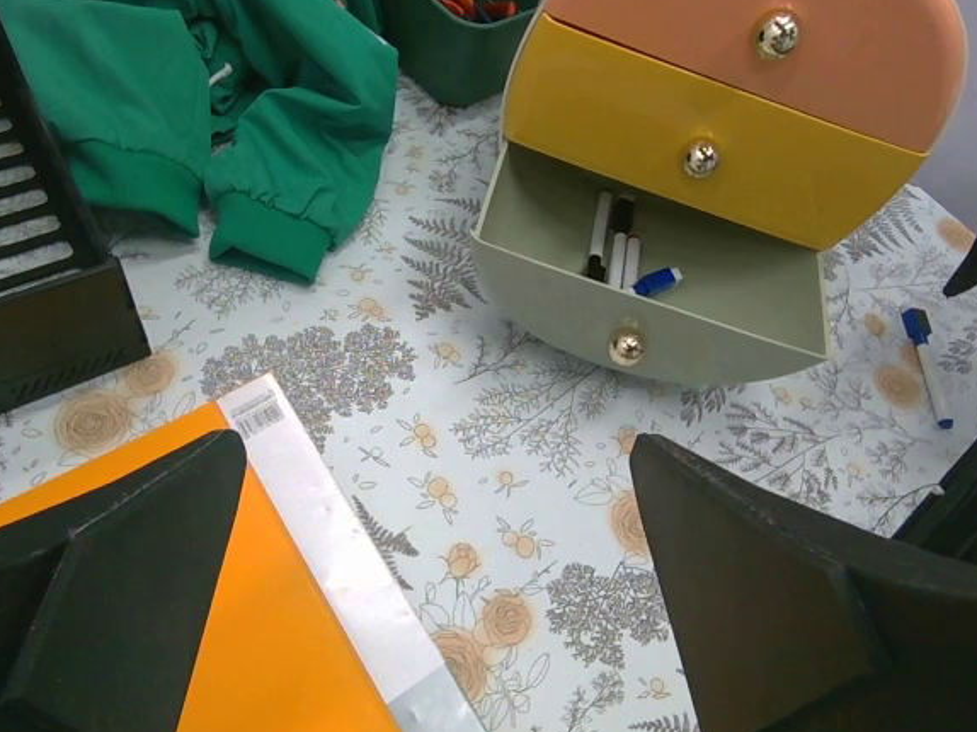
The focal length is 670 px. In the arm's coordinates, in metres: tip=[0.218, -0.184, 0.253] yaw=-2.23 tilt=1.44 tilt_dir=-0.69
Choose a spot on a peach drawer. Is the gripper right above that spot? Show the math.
Peach drawer: pixel (874, 67)
Spot straight below the gripper: (344, 629)
Offset right in the picture ≈ 0.220 m
Offset up in the picture ≈ 0.231 m
Picture right, in the arm's axes = (cos(yaw), sin(yaw)) = (cos(-2.23), sin(-2.23)) = (-0.612, -0.790)
Picture up, in the arm's axes = (-sin(yaw), cos(yaw)) = (0.790, -0.612)
Move = offset right × picture right + offset up × picture up = 0.220 × (-0.612, -0.790) + 0.231 × (0.790, -0.612) = (0.048, -0.315) m
Target = tip + move = (0.218, -0.184) + (0.048, -0.315) = (0.266, -0.499) m
Distance to move = √(0.048² + (-0.315)²) = 0.319 m
Lined up (within 0.02 m)? 0.319 ≥ 0.02, so no
